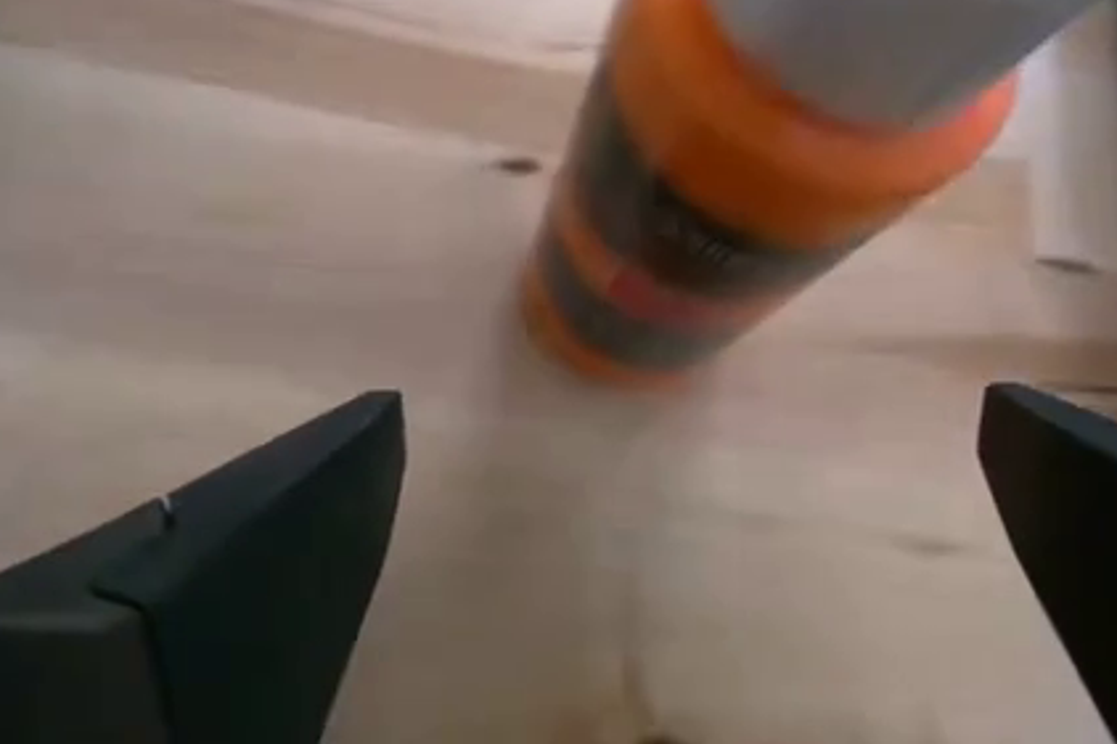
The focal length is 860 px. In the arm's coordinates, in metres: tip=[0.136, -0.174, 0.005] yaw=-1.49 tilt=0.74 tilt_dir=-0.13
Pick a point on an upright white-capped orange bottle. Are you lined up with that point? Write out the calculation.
Upright white-capped orange bottle: pixel (758, 139)
Where the gripper would land if lowered vertically: (663, 449)
Error right in the image ≈ -0.010 m (measured parallel to the ground, though from here the point appears right of the landing spot)
Error up in the image ≈ 0.012 m
Image right, in the arm's axes = (cos(yaw), sin(yaw)) = (cos(-1.49), sin(-1.49)) = (0.081, -0.997)
Image up, in the arm's axes = (-sin(yaw), cos(yaw)) = (0.997, 0.081)
Move = error right * image right + error up * image up = -0.010 * (0.081, -0.997) + 0.012 * (0.997, 0.081) = (0.011, 0.011) m
Goal = tip + move = (0.136, -0.174) + (0.011, 0.011) = (0.147, -0.163) m
Length of the move = sqrt(0.011^2 + 0.011^2) = 0.016 m
Lined up (within 0.02 m)? 0.016 < 0.02, so yes
